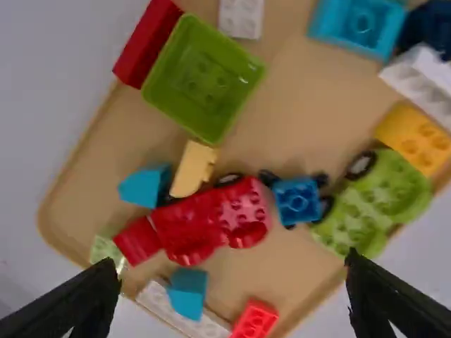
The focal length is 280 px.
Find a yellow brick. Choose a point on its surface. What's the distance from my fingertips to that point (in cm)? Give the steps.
Where the fingertips would meet: pixel (232, 271), depth ≈ 9.5 cm
Yellow brick: pixel (415, 138), depth ≈ 20.9 cm
Ahead = object depth − fingertip depth = 20.9 − 9.5 = 11.4 cm
Right of the fingertips ≈ 14.1 cm
Down from the fingertips ≈ -6.0 cm
Straight-line distance = √(ahead² + right² + down²) = √(11.4² + 14.1² + (-6.0)²) = 19.1 cm
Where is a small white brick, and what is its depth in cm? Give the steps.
Pixel: (242, 17)
Edges: (218, 17), (262, 20)
Size in the image = √((262 − 218)² + (20 − 17)²) = 44 px
Actual size ≈ 3.3 cm
Depth = focal length × actual size / size in the image = 280 × 3.3 / 44 = 21.0 cm
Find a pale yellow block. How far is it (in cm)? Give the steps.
Pixel: (190, 170)
Edges: (178, 166), (209, 178)
Size in the image = √((209 − 178)² + (178 − 166)²) = 33 px
Actual size ≈ 2.6 cm
Depth = focal length × actual size / size in the image = 280 × 2.6 / 33 = 22.1 cm
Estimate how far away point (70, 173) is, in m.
0.253
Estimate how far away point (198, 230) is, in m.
0.224
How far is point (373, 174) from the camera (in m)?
0.211
